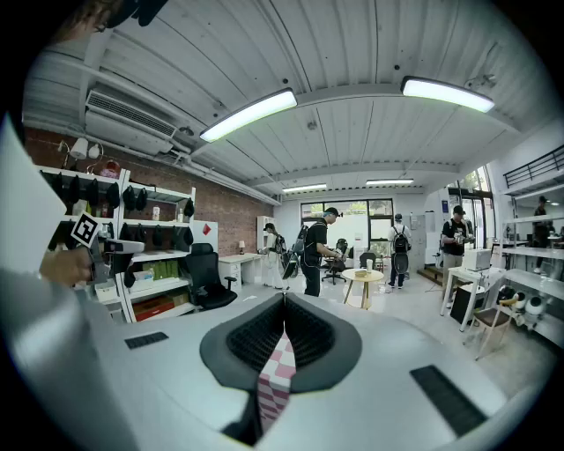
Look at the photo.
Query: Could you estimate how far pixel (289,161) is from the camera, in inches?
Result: 111.1 in
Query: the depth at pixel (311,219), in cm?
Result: 525.0 cm
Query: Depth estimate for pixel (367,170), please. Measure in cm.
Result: 262.3 cm
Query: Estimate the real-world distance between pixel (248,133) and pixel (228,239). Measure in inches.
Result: 98.2 in
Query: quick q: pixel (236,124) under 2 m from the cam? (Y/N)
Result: Y
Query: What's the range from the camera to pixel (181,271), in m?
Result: 1.804 m
